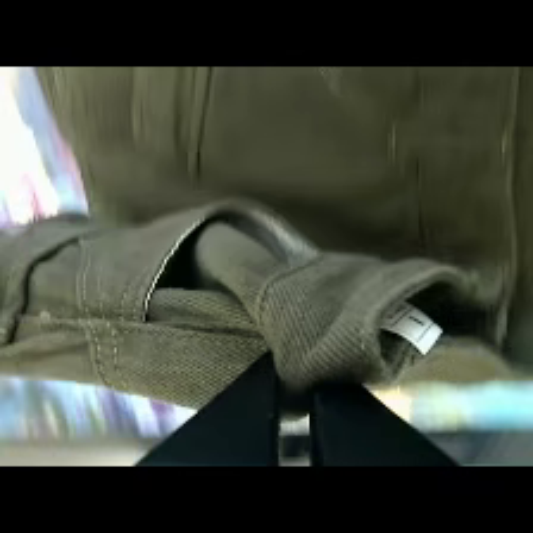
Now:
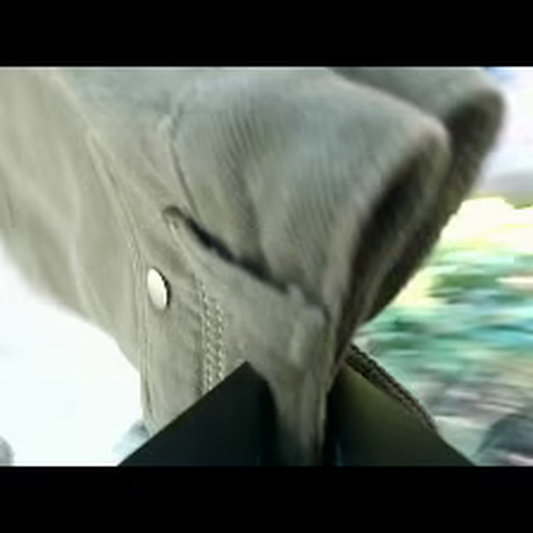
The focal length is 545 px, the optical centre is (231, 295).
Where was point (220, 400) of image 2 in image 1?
on the gripper
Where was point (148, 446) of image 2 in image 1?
on the gripper
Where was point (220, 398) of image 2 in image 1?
on the gripper
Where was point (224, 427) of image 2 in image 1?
on the gripper
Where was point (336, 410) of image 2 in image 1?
on the gripper
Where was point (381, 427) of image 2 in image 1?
on the gripper
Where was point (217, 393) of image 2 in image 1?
on the gripper
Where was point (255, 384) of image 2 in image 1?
on the gripper
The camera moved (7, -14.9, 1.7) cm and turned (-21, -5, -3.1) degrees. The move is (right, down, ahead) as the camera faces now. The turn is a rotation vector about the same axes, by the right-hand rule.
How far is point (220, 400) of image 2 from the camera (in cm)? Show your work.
Match in image 1: it moves with the camera, so can't triangulate
Depth by eye ≈ 12.5 cm
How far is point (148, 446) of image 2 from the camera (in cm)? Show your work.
Match in image 1: it moves with the camera, so can't triangulate
Depth by eye ≈ 10.5 cm
